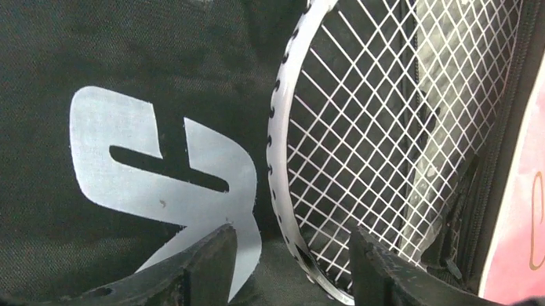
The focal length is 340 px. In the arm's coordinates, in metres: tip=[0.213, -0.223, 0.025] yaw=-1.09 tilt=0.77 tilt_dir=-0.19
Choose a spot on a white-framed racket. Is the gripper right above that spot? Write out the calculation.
White-framed racket: at (394, 64)
Going straight down, the gripper lands at: (291, 230)
Error right in the image ≈ 0.062 m
Error up in the image ≈ 0.071 m
Image right, in the arm's axes = (cos(yaw), sin(yaw)) = (cos(-1.09), sin(-1.09)) = (0.462, -0.887)
Image up, in the arm's axes = (-sin(yaw), cos(yaw)) = (0.887, 0.462)
Move = error right * image right + error up * image up = 0.062 * (0.462, -0.887) + 0.071 * (0.887, 0.462) = (0.092, -0.022) m
Goal = tip + move = (0.213, -0.223) + (0.092, -0.022) = (0.305, -0.245) m
Length of the move = sqrt(0.092^2 + (-0.022)^2) = 0.095 m
Lined up (within 0.02 m)? 0.095 >= 0.02, so no
